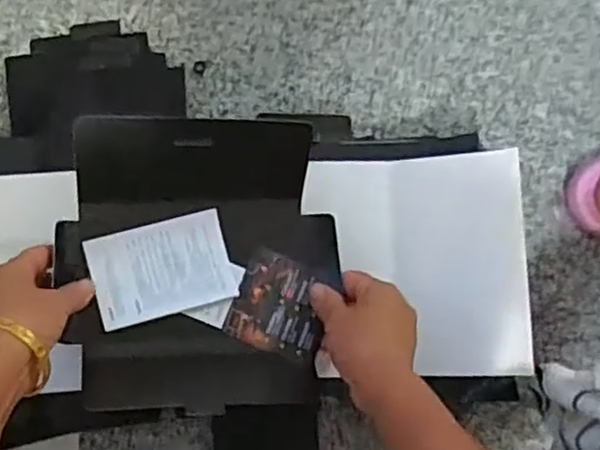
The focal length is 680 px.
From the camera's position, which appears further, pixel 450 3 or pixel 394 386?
pixel 450 3

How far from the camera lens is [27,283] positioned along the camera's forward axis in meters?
0.45

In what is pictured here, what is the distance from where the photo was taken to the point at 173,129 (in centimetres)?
51.3

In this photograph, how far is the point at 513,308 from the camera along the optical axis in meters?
0.56

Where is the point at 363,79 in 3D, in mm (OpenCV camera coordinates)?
(56, -139, 688)

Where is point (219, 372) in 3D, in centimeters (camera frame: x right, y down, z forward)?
(-6.3, 11.4, 51.9)

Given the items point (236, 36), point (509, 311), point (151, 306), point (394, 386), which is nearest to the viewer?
point (394, 386)

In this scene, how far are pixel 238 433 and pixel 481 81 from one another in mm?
408

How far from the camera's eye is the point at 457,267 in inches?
23.10

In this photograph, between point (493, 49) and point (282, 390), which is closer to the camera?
point (282, 390)

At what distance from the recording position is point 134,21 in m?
0.65

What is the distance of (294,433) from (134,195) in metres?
0.27

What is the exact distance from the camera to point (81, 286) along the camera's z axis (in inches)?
19.31

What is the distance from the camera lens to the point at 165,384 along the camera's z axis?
509 mm

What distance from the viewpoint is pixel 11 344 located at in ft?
1.27

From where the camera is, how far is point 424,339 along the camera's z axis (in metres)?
0.59

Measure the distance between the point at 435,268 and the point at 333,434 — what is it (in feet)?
0.60

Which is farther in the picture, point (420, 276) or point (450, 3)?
point (450, 3)

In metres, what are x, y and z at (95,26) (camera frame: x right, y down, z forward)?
(-0.196, -0.188, 0.641)

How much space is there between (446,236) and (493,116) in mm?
172

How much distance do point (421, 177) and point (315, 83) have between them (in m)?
0.15

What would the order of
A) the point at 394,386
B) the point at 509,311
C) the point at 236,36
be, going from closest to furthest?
the point at 394,386, the point at 509,311, the point at 236,36

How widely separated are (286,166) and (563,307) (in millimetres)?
324
